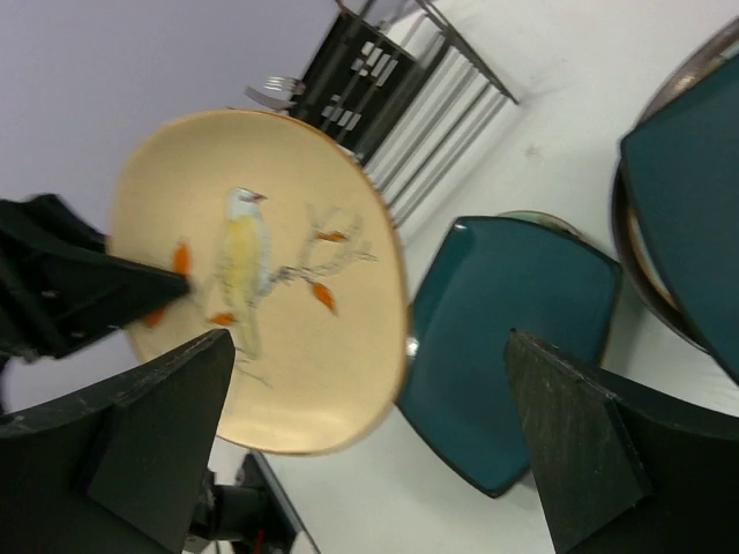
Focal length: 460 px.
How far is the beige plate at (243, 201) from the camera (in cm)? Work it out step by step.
Actual size: about 18.7 cm
Edges: (221, 111), (302, 453)
Size in pixels = sqrt((302 - 221)^2 + (453 - 111)^2) = 351 px
Distance = focal length * actual size / size in pixels = 460 * 18.7 / 351 = 24.5 cm
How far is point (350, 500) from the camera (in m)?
0.453
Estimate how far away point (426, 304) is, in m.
0.409
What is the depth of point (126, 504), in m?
0.085
